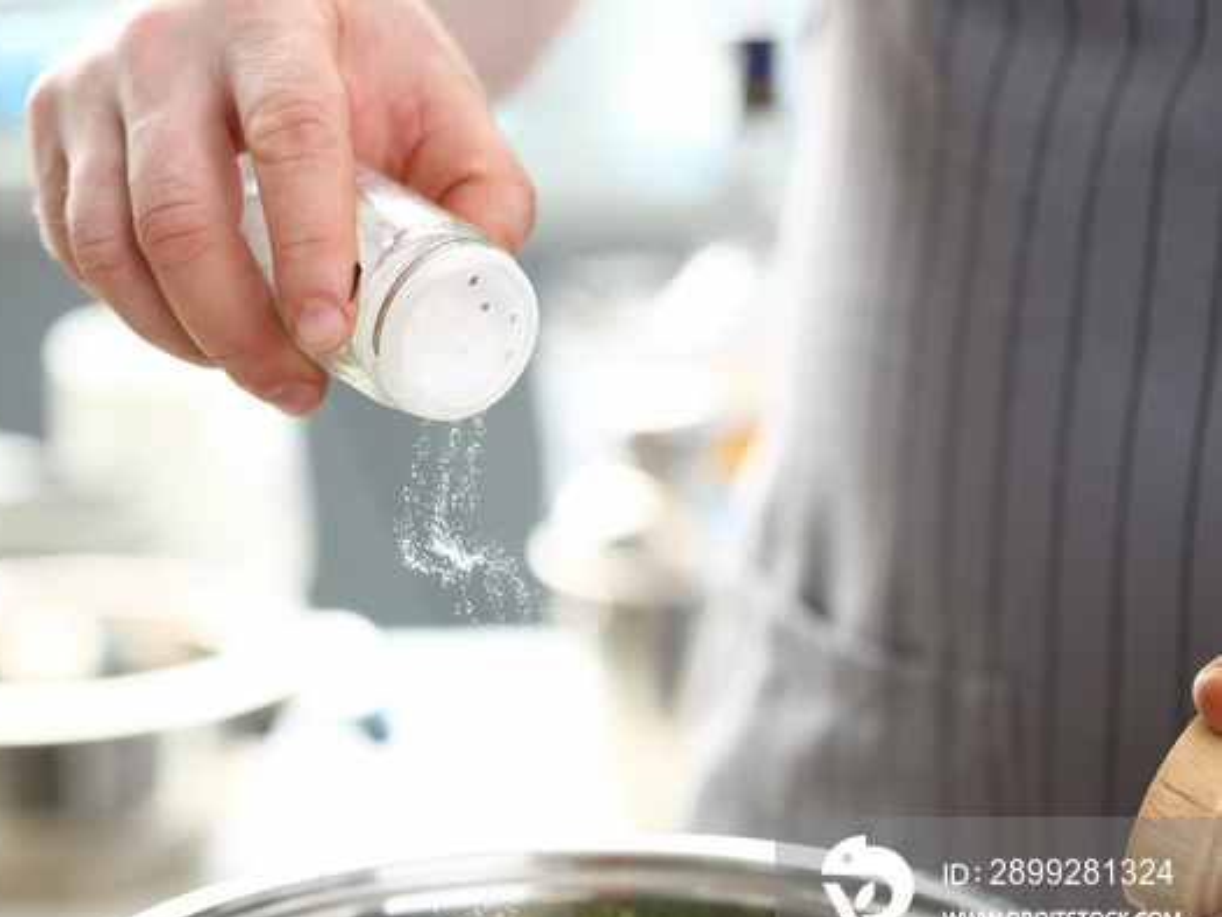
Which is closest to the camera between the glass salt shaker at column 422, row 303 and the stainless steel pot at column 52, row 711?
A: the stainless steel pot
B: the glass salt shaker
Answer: B
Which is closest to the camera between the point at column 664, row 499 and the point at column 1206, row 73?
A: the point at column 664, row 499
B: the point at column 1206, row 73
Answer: B
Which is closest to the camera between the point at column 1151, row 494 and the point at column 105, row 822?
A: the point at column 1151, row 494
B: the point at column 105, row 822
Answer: A
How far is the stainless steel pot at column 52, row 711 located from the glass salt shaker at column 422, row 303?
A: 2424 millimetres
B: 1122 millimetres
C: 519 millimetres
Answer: C
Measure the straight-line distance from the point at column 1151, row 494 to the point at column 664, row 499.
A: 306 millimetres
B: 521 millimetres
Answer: B
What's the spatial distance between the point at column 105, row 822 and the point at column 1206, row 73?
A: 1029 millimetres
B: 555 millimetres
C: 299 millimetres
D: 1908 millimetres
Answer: B
